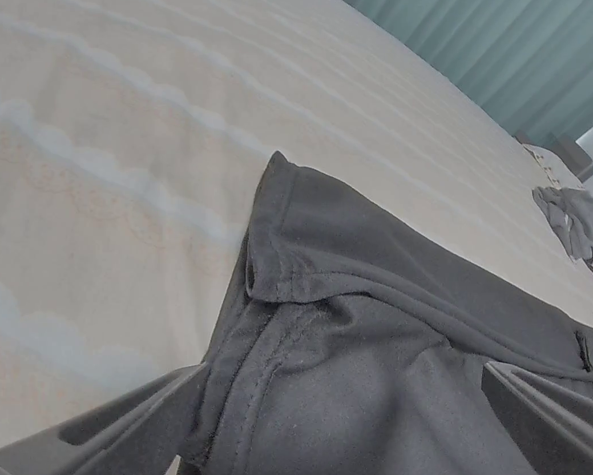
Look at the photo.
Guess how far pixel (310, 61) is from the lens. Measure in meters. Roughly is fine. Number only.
0.33

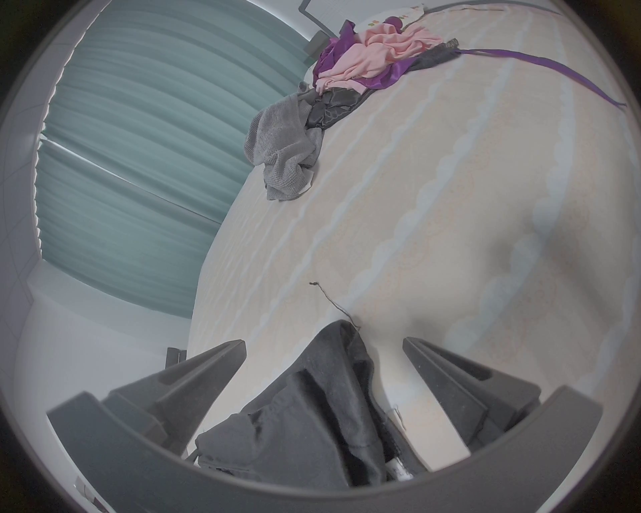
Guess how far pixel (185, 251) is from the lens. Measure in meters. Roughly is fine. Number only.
1.46

